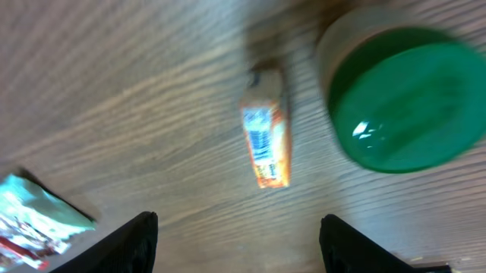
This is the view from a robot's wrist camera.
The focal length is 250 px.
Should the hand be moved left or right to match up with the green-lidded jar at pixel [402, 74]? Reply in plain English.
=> In this image, the green-lidded jar at pixel [402, 74] sits on the gripper's right.
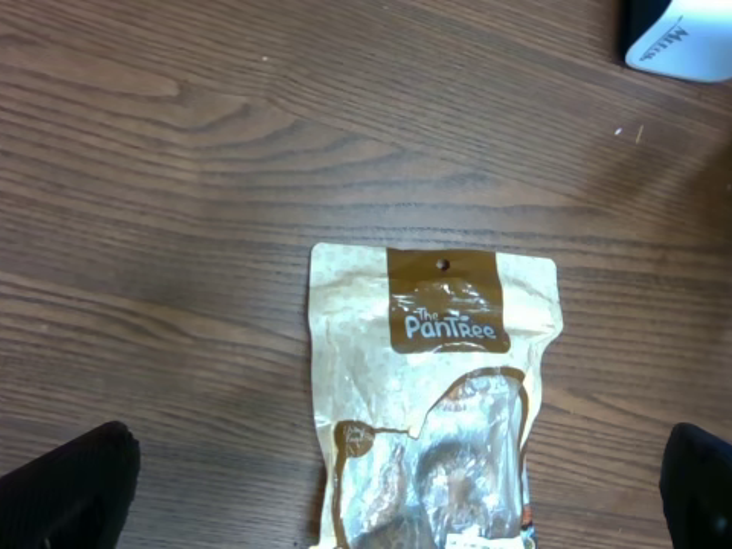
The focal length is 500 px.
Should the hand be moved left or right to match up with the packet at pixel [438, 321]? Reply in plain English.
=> In this image, the packet at pixel [438, 321] sits on the gripper's right.
